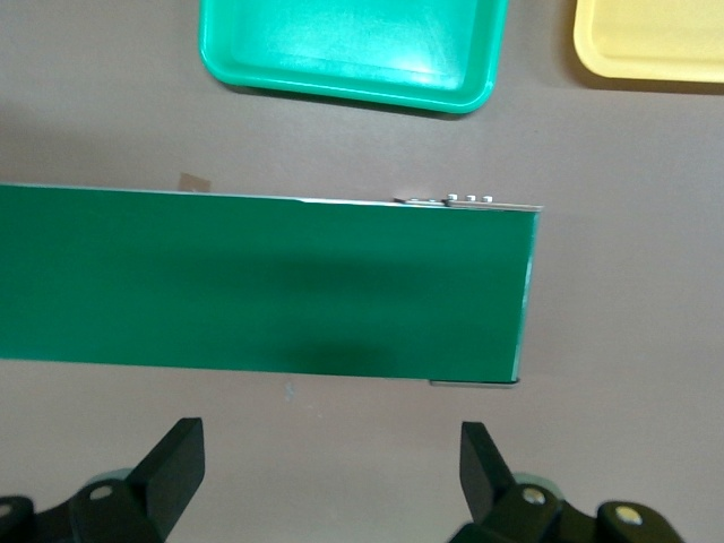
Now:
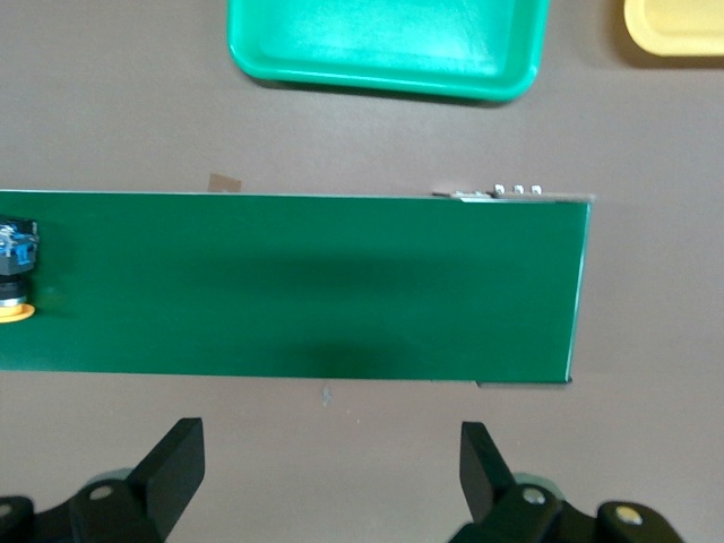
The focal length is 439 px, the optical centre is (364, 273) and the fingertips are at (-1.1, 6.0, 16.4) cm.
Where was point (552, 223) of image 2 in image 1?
[502, 231]
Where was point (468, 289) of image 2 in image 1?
[424, 291]
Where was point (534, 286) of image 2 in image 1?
[484, 290]
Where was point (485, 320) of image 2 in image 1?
[439, 322]
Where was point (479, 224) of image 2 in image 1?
[436, 230]
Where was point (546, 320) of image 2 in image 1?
[494, 323]
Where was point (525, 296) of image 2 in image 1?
[475, 300]
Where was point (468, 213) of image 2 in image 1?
[427, 219]
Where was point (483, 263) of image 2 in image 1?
[437, 266]
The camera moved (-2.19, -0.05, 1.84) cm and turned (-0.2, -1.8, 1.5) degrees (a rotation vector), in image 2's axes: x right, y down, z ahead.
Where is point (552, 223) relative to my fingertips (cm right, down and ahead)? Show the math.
Match in image 1: (502, 231)
Lens distortion: small
Corrected for the turn = (502, 231) rotated by (0.2, 1.8, -1.5) degrees = (516, 225)
Disparity in x = 516 - 552 = -36 px
Pixels from centre = 516 - 364 = 152 px
Depth = (focal length * move right - pixels from centre * move ahead) / disparity = (439 * (-2.19) - 152 * 1.84) / (-36) = (-961.41 - 279.68) / (-36) = -1241.09 / (-36) = 34.5 cm
Right of the camera = (x - centre x) * depth / focal length = (552 - 364) * 34.5 / 439 = 14.8 cm
Down from the camera = (y - centre y) * depth / focal length = (223 - 273) * 34.5 / 439 = -3.9 cm
From the fingertips = (right, down, depth) - fingertips = (14.8, -3.9, 34.5) - (-1.1, 6.0, 16.4) = (15.9, -9.9, 18.1) cm
Would closing now pinch that exact spot? no
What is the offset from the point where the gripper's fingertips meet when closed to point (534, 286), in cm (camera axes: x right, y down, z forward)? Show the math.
Match in image 1: (484, 290)
Lens distortion: small
Corrected for the turn = (484, 290) rotated by (0.2, 1.8, -1.5) degrees = (499, 285)
Disparity in x = 499 - 534 = -35 px
Pixels from centre = 499 - 364 = 135 px
Depth = (focal length * move right - pixels from centre * move ahead) / disparity = (439 * (-2.19) - 135 * 1.84) / (-35) = (-961.41 - 248.4) / (-35) = -1209.81 / (-35) = 34.6 cm
Right of the camera = (x - centre x) * depth / focal length = (534 - 364) * 34.6 / 439 = 13.4 cm
Down from the camera = (y - centre y) * depth / focal length = (286 - 273) * 34.6 / 439 = 1.0 cm
From the fingertips = (right, down, depth) - fingertips = (13.4, 1.0, 34.6) - (-1.1, 6.0, 16.4) = (14.5, -5.0, 18.2) cm
Would closing now pinch that exact spot? no
